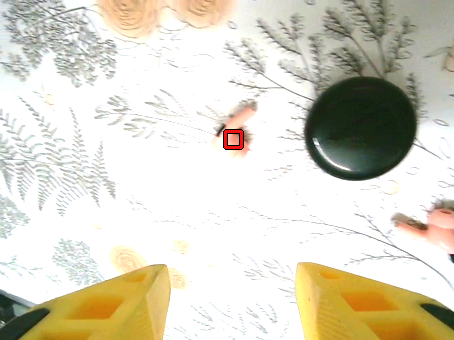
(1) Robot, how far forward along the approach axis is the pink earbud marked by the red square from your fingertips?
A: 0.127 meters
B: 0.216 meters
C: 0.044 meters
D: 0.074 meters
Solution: D: 0.074 meters
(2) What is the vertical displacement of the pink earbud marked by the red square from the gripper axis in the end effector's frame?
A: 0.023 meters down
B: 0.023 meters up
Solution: B: 0.023 meters up
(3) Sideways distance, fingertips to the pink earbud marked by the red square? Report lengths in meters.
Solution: 0.002 meters right
